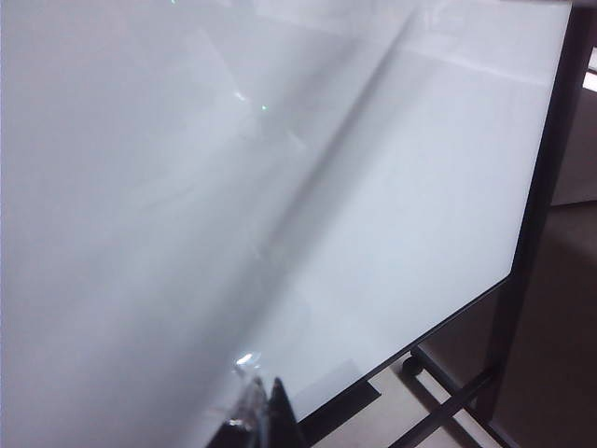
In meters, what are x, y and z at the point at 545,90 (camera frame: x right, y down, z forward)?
(0.284, -0.160, 0.506)

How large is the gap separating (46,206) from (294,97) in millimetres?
190

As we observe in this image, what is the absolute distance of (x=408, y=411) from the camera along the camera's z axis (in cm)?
127.3

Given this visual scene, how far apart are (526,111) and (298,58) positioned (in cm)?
32.9

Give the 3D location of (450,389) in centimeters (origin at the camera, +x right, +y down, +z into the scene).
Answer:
(40.7, 46.7, 120.7)

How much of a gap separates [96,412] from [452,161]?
44.2 centimetres

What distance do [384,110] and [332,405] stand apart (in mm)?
429

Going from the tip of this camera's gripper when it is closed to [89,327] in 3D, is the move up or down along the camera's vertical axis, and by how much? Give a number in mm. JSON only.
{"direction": "down", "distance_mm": 44}

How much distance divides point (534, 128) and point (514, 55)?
5.11 inches

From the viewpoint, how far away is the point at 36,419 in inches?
14.15

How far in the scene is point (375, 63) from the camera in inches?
13.94

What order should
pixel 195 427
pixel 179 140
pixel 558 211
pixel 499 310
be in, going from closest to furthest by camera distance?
pixel 179 140, pixel 195 427, pixel 499 310, pixel 558 211

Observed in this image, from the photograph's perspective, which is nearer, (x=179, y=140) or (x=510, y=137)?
(x=179, y=140)

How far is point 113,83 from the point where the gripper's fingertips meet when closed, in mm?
233

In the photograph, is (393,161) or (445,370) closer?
(393,161)

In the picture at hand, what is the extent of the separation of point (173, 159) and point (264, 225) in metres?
0.11

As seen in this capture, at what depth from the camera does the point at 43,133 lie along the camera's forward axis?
0.26 metres

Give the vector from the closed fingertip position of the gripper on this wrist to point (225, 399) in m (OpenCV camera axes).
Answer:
(-0.083, 0.159, 0.386)

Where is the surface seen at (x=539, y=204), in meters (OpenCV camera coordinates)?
(0.343, -0.030, 0.627)

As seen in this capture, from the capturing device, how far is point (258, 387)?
0.51 m

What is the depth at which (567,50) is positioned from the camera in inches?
18.88

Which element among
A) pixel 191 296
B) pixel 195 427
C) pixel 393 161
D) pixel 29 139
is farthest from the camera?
pixel 195 427

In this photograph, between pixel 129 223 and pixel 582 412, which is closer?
pixel 129 223

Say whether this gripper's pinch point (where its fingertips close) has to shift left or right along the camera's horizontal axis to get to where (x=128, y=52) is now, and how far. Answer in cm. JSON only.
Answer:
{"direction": "left", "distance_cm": 9.8}

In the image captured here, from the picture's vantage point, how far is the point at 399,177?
1.458 feet

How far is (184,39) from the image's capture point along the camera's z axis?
0.27m

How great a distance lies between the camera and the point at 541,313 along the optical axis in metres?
1.45
